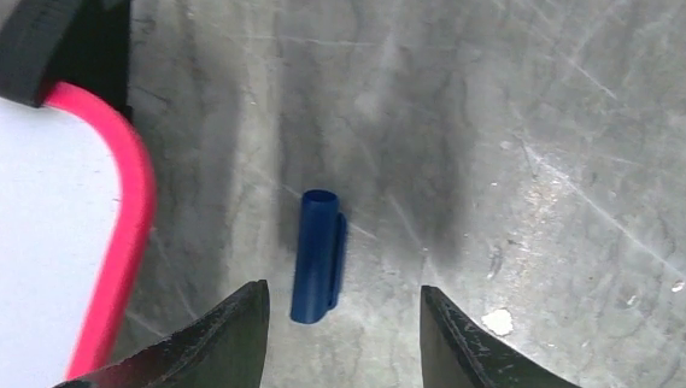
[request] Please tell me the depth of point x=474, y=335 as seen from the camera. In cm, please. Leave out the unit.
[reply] 9.9
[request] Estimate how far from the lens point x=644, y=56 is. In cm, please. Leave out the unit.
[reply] 13.1
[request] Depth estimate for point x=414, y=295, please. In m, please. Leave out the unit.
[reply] 0.166
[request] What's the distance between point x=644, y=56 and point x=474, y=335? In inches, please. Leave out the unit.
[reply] 3.4
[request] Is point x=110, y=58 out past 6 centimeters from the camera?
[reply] Yes.
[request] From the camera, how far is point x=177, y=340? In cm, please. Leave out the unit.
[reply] 9.7
